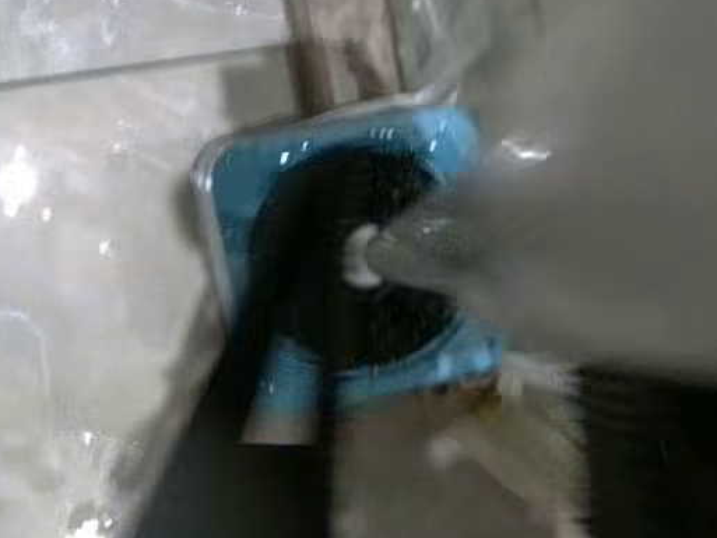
### Looking at this photo, what's the depth of the point at (56, 326)? A rough figure will do. Answer in a sentence.
It's 46 centimeters away.

### Could you estimate how far the point at (95, 14) is from the camera? A rough figure will do. Tell me briefly.
Close to 44 centimeters.

### How do the point at (419, 418) and the point at (429, 137) compare, which is closer to the camera? Answer in a sentence.
The point at (429, 137) is nearer the lens.

### In this photo, does the point at (266, 30) lie less than 27 centimeters from the point the shot was taken from?
No.

### Distance of the point at (39, 221) from the lens? A rough figure will do. Tell me briefly.
Approximately 45 centimeters.

### Check whether the distance from the camera to the point at (169, 366) exceeds 100 centimeters.
No.

